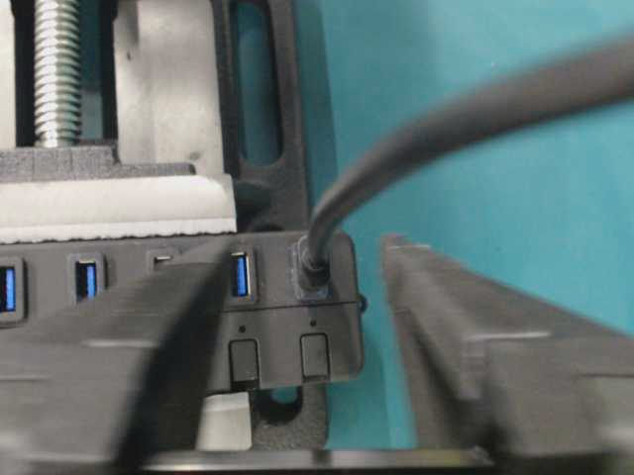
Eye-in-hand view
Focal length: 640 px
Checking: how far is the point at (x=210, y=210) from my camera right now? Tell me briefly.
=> Around 18.6 cm.
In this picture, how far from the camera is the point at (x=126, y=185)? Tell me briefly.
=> Around 18.2 cm.
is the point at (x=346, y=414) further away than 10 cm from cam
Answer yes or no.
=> yes
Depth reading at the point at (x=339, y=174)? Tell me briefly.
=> It's roughly 25.2 cm from the lens.
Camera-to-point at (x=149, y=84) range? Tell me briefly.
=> It's 21.4 cm away.
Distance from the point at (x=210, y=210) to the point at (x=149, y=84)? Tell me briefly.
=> Roughly 5.8 cm in a straight line.
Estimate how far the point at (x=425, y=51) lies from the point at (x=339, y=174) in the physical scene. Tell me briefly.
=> About 6.5 cm.
